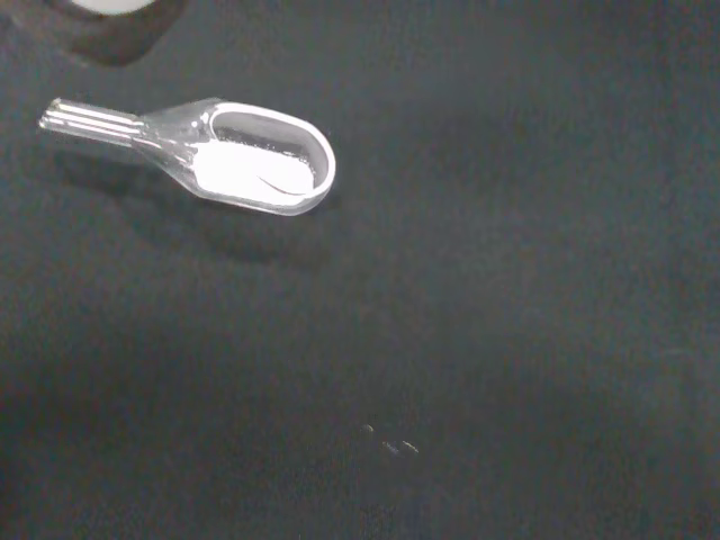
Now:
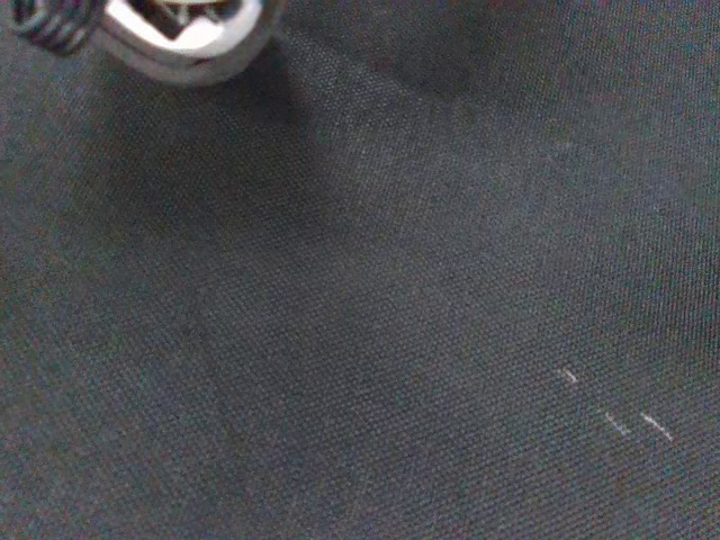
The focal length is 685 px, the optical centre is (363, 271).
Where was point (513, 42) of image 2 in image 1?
[344, 250]
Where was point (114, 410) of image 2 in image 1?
[157, 472]
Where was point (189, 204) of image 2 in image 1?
[182, 363]
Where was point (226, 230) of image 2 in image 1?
[202, 374]
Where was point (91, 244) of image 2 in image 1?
[135, 390]
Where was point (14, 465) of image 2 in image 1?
[114, 503]
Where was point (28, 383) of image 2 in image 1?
[115, 463]
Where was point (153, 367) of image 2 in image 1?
[173, 449]
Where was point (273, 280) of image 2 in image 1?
[227, 398]
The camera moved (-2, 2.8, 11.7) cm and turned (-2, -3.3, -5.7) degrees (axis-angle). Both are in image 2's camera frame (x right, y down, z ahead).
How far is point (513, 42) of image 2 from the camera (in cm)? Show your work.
Same point in image 1: (344, 250)
Lens distortion: small
With the camera's turn undone = (344, 250) rotated by (2, 3.3, 5.7) degrees = (387, 226)
Parallax in y = 226 - 42 = 184 px
Pixels from centre = 226 - 271 = -45 px
Depth = (focal length * move down - pixels from centre * move ahead) / parallax = (685 * 2.8 - (-45) * 11.7) / 184 = (1918 - (-526.5)) / 184 = 2444.5 / 184 = 13.3 cm
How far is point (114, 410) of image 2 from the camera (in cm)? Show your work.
Same point in image 1: (157, 472)
Lens distortion: small
With the camera's turn undone = (157, 472) rotated by (2, 3.3, 5.7) degrees = (184, 424)
Parallax in x = 184 - 114 = 70 px
Pixels from centre = 184 - 363 = -179 px
Depth = (focal length * move right - pixels from centre * move ahead) / parallax = (685 * (-2) - (-179) * 11.7) / 70 = (-1370 - (-2094.3)) / 70 = 724.3 / 70 = 10.3 cm
